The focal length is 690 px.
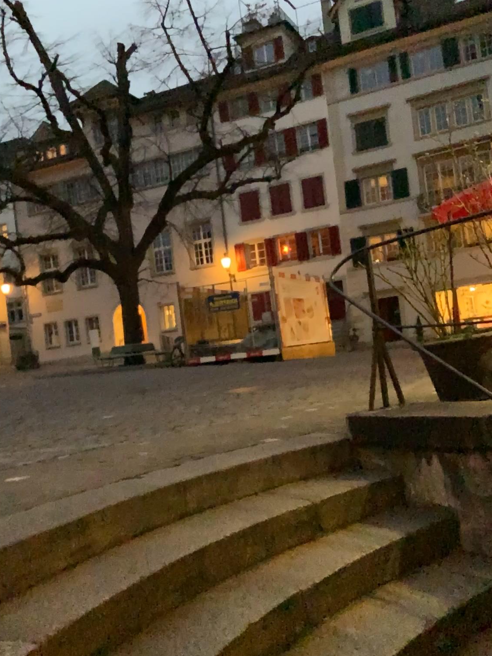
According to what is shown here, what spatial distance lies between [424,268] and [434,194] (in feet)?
1.48

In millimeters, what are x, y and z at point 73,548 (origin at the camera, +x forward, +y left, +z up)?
(2367, 591, -756)

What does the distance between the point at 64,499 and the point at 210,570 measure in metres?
0.66

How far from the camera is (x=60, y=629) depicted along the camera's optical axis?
1.82 meters

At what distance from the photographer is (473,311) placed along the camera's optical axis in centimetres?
394

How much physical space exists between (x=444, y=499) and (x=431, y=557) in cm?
29

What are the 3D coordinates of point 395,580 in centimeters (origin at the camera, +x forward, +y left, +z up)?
(287, -61, -104)

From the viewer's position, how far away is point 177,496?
2.94m

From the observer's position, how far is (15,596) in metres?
2.06

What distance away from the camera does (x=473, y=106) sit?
3816mm

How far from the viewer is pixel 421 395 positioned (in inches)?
151

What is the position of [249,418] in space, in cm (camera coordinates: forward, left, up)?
(474, -2, -62)

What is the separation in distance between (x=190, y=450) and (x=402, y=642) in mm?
1776

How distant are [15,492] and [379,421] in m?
1.71

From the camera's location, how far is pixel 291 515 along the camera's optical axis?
2.97m

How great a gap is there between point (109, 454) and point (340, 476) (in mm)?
1296

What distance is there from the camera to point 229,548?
263 cm

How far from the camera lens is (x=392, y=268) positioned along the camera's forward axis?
4.32 meters
